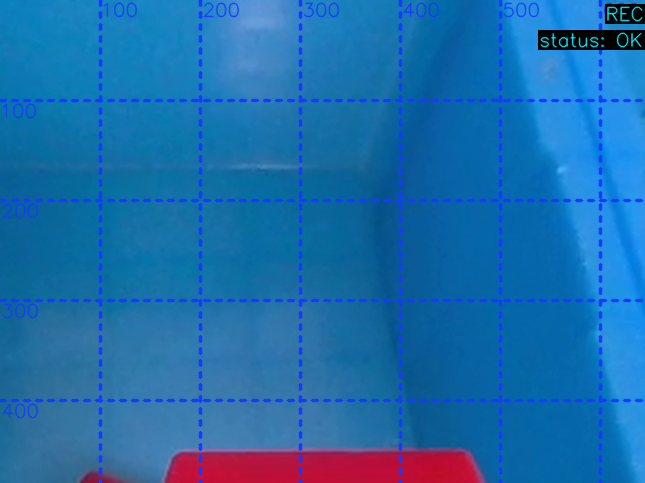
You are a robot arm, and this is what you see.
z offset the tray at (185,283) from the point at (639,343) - 11.2 cm.
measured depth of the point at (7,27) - 22.4 cm.
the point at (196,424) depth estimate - 23.9 cm.
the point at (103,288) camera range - 25.5 cm.
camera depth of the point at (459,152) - 21.2 cm.
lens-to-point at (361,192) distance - 28.6 cm.
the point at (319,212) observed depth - 28.0 cm.
